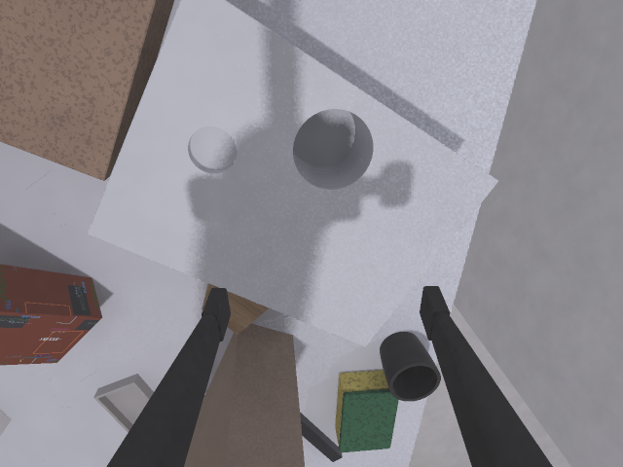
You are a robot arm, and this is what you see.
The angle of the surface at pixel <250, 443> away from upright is 0°.
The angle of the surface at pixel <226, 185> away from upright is 90°.
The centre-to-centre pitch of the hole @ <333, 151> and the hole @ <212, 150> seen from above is 71 millimetres.
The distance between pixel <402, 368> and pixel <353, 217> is 185 millimetres.
